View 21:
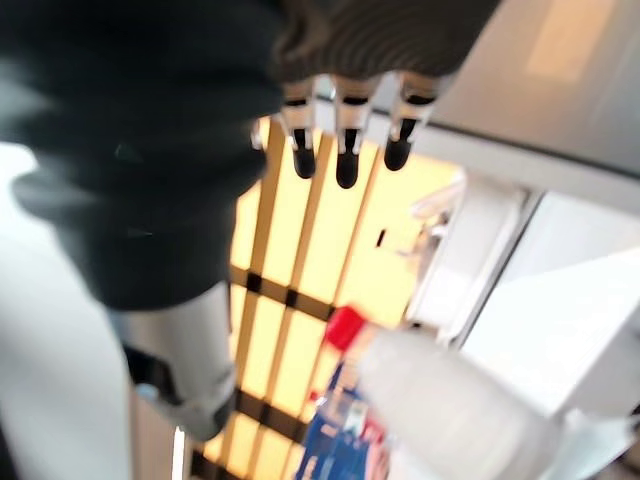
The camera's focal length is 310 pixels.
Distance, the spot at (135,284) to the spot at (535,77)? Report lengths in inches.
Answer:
14.8 inches
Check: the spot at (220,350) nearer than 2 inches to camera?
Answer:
No
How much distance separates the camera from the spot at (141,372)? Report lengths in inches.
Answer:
3.0 inches
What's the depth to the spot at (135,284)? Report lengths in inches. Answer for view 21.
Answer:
2.4 inches
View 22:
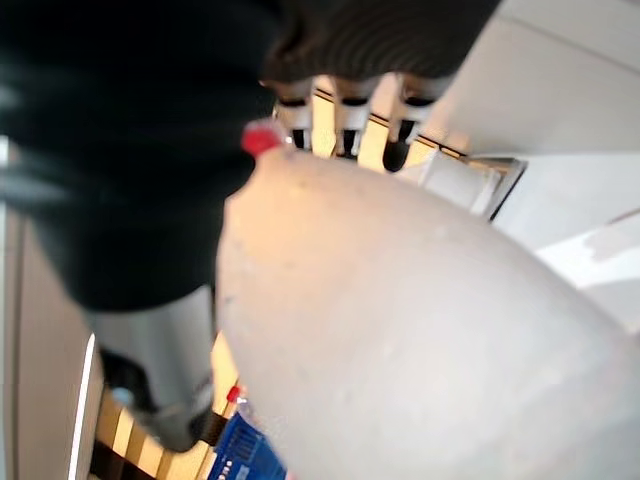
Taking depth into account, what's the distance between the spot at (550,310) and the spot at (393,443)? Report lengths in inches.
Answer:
2.1 inches
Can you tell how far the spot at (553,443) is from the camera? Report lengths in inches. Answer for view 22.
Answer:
3.0 inches
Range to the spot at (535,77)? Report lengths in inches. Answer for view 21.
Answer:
11.5 inches
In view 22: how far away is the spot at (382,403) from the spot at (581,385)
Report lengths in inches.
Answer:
2.0 inches
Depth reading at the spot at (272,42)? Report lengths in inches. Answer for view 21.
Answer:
1.9 inches
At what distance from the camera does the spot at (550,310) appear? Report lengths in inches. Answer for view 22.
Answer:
3.3 inches
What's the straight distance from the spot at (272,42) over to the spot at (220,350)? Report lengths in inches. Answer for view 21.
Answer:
2.7 inches
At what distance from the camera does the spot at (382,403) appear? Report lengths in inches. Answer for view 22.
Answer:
3.2 inches
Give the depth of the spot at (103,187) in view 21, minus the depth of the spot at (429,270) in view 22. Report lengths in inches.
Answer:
-1.5 inches
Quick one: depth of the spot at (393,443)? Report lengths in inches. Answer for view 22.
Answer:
3.2 inches
